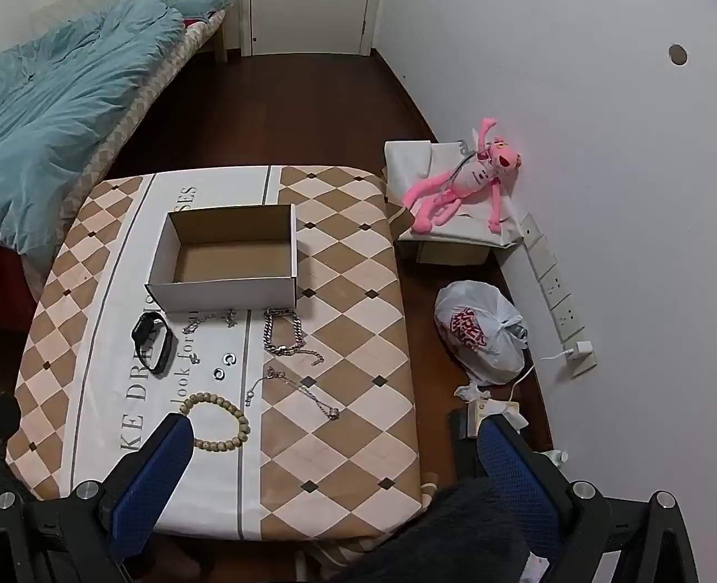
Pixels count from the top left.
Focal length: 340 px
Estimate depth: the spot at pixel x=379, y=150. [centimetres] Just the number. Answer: 143
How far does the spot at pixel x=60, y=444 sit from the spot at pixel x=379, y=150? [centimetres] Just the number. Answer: 149
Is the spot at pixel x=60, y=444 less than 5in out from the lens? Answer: No.
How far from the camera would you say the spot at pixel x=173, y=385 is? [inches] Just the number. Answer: 14
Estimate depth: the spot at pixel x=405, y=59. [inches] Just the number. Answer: 63
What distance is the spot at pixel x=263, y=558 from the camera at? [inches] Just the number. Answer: 22
